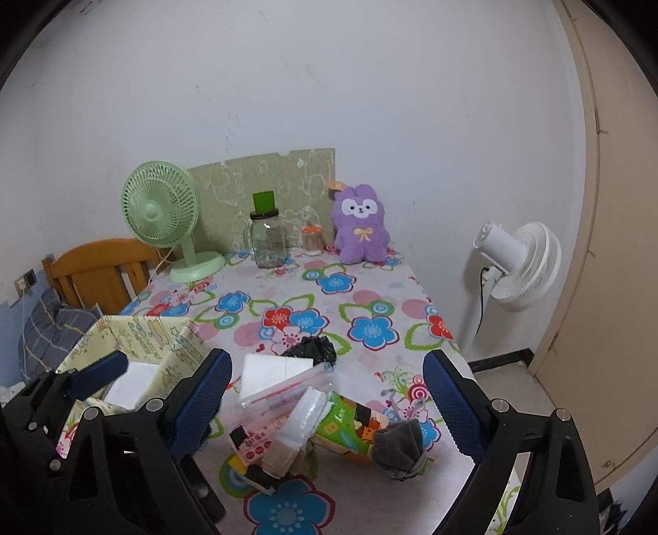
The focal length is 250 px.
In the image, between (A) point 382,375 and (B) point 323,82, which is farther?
(B) point 323,82

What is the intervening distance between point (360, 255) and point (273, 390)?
1.448ft

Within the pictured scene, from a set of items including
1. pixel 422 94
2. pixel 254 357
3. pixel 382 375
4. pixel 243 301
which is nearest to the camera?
pixel 254 357

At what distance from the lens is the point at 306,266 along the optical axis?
0.628m

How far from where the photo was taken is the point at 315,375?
244 millimetres

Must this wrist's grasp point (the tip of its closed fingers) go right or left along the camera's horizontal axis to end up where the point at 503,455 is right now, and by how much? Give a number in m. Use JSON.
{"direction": "right", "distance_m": 0.046}

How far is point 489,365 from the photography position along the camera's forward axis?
108.5cm

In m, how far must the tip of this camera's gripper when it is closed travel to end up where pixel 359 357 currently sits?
0.234

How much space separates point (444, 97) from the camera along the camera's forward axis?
539 mm

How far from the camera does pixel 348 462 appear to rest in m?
0.211

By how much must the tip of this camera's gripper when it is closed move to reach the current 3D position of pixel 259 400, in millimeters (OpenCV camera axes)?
(-65, 75, 86)

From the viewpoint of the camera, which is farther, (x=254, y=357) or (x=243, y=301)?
(x=243, y=301)

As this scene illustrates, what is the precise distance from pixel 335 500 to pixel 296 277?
469 mm

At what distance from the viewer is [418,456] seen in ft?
0.583

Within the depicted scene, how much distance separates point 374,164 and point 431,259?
35.8 centimetres

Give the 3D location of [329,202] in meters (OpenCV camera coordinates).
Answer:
(0.007, -0.227, 0.703)

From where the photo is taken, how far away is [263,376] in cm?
26.8

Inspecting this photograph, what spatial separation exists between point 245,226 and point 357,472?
69.7 cm

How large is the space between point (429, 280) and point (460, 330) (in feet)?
1.032

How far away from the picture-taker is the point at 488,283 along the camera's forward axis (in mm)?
649

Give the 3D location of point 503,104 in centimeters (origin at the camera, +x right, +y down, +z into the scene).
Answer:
(57.8, -58.1, 52.1)

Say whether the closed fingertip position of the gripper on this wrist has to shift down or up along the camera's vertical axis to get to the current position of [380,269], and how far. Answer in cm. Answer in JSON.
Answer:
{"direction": "up", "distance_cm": 6.6}

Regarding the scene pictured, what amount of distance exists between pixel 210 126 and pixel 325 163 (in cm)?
36.3

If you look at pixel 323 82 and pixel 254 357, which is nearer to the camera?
pixel 254 357

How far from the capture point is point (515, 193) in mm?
668

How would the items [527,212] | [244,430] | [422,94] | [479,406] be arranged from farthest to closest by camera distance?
[527,212] → [422,94] → [244,430] → [479,406]

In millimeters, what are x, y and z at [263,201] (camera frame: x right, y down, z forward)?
(-151, -191, 568)
